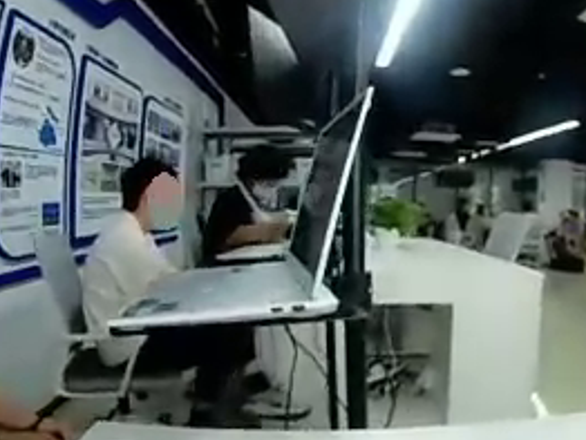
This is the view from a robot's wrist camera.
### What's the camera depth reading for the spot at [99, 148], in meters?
That's 2.85 metres.

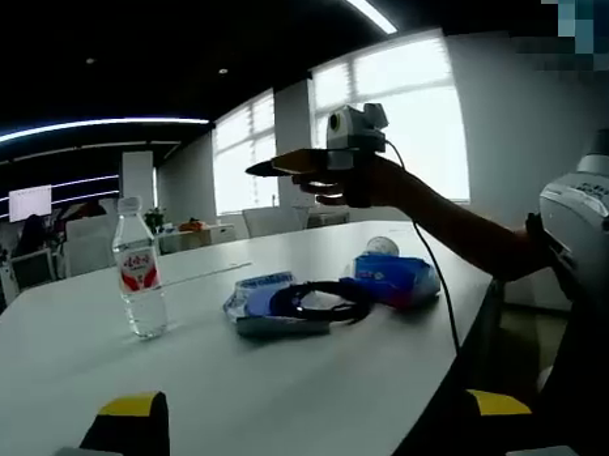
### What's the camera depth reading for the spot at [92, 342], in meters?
That's 0.27 metres.

